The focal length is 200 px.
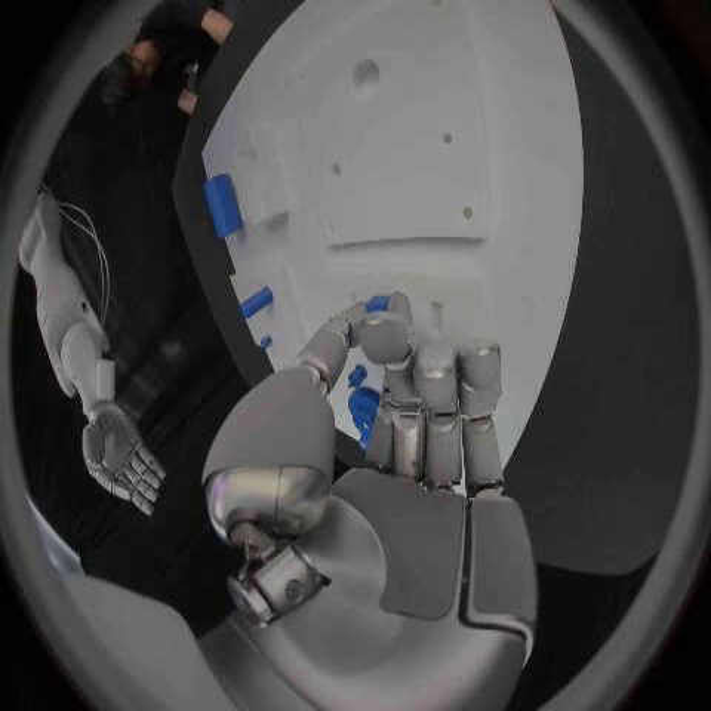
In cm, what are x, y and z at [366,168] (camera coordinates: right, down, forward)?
(0.4, -8.8, 9.7)

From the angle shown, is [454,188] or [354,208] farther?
[354,208]

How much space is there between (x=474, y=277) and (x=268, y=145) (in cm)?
17.5

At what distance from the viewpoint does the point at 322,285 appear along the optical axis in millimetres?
176

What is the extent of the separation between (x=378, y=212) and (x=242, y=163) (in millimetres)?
144

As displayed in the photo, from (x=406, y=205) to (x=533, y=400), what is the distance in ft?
0.44

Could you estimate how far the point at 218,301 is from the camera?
0.42 metres

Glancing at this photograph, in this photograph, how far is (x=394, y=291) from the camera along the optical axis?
0.418 ft

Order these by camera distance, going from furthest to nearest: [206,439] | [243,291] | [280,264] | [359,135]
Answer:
[206,439] > [243,291] > [280,264] > [359,135]

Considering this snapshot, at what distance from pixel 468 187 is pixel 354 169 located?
6.7 centimetres

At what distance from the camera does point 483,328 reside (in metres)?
0.11

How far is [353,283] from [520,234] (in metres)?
0.11

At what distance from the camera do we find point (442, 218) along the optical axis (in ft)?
0.29

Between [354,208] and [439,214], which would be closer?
[439,214]

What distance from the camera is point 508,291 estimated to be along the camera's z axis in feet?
0.30

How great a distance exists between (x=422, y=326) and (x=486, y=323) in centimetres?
4.2

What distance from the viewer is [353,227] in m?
0.12

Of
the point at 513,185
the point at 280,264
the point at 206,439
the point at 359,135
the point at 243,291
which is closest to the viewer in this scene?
the point at 513,185

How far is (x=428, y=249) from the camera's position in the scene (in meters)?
0.11

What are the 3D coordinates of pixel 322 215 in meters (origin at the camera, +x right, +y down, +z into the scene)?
(-0.027, -0.082, 0.131)

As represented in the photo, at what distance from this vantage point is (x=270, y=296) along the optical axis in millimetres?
207

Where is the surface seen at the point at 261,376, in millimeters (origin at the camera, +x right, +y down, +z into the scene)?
(-245, 43, 462)

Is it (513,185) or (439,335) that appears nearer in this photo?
(513,185)
